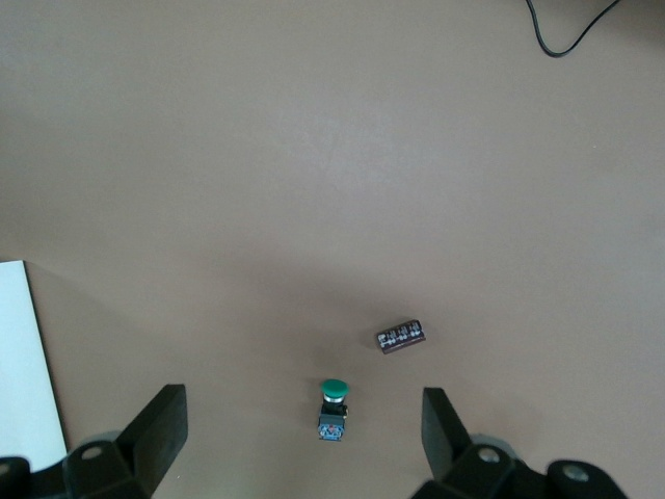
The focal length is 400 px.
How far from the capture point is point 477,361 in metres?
0.572

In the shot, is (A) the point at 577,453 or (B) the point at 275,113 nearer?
(B) the point at 275,113

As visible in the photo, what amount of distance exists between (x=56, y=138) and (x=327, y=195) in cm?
38.5

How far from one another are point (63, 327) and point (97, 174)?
0.232m

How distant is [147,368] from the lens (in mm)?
588

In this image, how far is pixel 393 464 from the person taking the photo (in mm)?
595

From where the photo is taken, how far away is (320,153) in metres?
0.544

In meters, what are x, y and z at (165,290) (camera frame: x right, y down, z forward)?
(-0.242, 0.056, 0.573)

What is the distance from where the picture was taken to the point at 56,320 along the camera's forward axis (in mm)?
583

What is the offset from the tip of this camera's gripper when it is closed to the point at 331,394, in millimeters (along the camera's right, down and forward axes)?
(7, 137, 386)

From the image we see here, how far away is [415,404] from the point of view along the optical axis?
58.3 cm

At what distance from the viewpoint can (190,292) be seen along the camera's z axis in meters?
0.573

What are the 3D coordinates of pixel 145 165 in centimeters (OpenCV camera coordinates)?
(-26.1, -11.8, 55.3)

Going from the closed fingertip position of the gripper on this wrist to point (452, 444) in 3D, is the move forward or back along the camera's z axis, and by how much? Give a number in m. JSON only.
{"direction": "back", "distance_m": 0.050}

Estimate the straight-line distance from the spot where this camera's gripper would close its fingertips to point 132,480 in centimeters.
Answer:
8.0

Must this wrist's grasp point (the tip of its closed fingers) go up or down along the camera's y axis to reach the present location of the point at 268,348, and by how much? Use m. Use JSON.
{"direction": "down", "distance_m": 0.081}

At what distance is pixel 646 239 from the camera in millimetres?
544

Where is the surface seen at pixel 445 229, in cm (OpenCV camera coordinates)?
(15.1, -3.0, 55.1)

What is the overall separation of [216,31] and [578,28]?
1.550 ft

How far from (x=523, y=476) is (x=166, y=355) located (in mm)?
572

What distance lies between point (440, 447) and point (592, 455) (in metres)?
0.623

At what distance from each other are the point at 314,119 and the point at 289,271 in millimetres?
211

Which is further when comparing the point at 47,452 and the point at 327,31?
the point at 47,452

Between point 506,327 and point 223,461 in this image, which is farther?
point 223,461

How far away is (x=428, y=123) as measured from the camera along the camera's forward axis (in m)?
0.535
